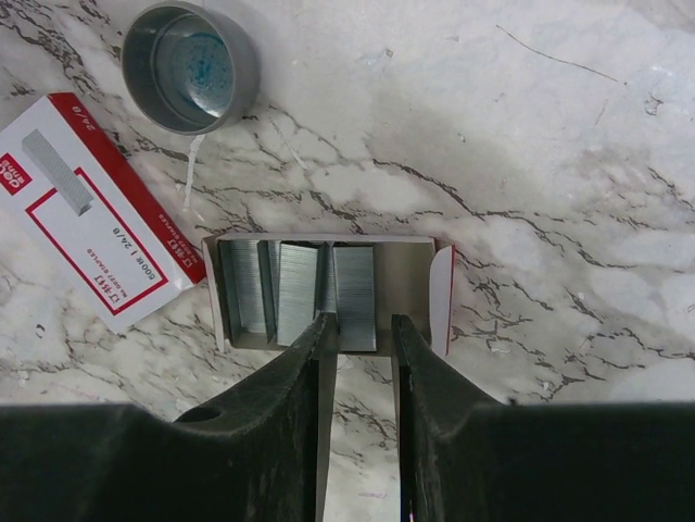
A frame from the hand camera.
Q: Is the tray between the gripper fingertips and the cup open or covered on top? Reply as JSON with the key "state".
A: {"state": "open"}
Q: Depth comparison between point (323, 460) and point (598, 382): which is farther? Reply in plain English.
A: In terms of distance to the camera, between point (323, 460) and point (598, 382) the larger belongs to point (598, 382).
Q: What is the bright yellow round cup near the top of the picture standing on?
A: The round cup is grey, not bright yellow, and it stands on a marble-patterned surface.
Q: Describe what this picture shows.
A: Two dark gripper fingers reach over a tray holding strips of metal staples on a marble-patterned surface, with a printed staple box and a round cup nearby.
